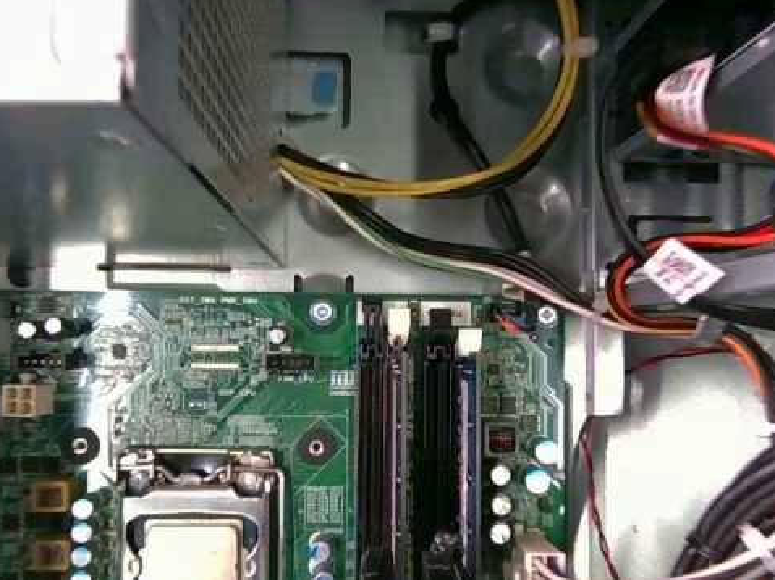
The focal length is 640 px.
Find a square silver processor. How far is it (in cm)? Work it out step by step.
Location: (190, 577)
Opposite edges: (139, 573), (241, 573)
Apparent size = 241 - 139 = 102 px
Actual size ~ 3.1 cm
Depth = focal length * actual size / apparent size = 640 * 3.1 / 102 = 19.5 cm
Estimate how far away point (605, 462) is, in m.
0.222
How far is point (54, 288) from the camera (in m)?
0.210
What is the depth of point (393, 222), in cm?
21.2
